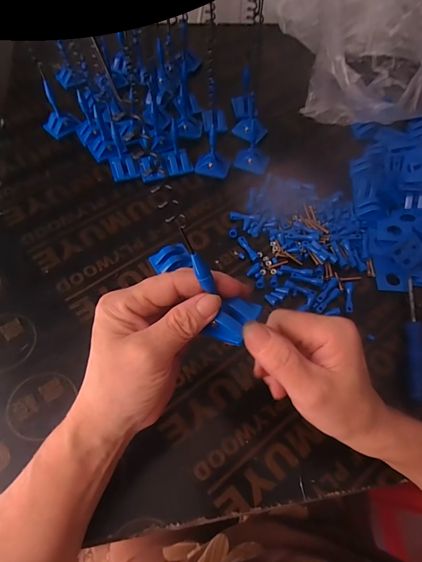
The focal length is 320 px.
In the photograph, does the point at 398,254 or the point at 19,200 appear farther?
the point at 19,200

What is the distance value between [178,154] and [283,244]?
188 mm

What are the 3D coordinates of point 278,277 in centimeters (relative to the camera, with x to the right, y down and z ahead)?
(7.9, 0.0, 37.5)

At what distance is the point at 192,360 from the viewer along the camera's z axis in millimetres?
325

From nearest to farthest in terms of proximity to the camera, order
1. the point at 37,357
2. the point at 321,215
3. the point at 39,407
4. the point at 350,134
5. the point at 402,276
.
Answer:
the point at 39,407
the point at 37,357
the point at 402,276
the point at 321,215
the point at 350,134

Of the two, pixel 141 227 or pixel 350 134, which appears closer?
pixel 141 227

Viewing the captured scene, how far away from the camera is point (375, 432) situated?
19.6cm

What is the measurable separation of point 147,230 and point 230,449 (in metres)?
0.273

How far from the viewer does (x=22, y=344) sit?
1.103 feet

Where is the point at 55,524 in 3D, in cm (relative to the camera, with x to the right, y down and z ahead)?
(-10.0, 15.7, 19.1)

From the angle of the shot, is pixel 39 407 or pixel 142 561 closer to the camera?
pixel 39 407

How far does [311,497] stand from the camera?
0.250 metres

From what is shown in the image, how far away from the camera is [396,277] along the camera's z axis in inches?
14.82

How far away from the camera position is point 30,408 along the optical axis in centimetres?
29.8

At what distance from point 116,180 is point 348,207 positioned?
0.303 metres

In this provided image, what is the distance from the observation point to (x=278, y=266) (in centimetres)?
38.4

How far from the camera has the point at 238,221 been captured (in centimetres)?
42.6

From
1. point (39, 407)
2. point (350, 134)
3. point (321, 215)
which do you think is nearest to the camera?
point (39, 407)

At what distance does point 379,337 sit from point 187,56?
1.752 feet

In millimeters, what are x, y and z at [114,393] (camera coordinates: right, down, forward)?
(-57, 69, 190)

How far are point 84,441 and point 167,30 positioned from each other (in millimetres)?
571

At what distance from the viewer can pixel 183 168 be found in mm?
472

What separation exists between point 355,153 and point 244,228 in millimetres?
222
